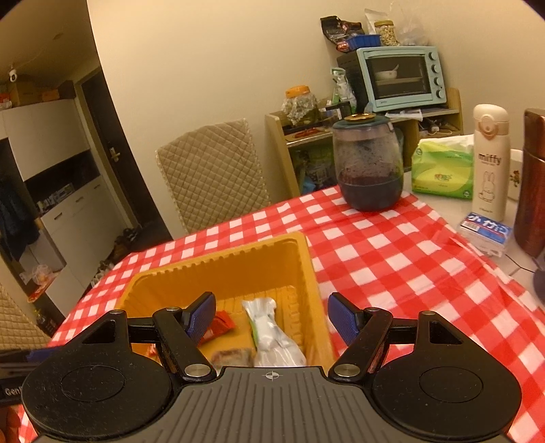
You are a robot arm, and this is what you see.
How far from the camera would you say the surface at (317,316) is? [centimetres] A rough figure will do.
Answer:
21 cm
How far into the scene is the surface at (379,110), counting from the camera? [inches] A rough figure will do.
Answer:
37 in
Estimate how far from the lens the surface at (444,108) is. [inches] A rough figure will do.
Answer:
36 in
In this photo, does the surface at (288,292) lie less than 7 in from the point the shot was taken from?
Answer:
No
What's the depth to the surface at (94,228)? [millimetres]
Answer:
2241 mm
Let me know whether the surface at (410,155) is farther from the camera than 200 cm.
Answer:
No
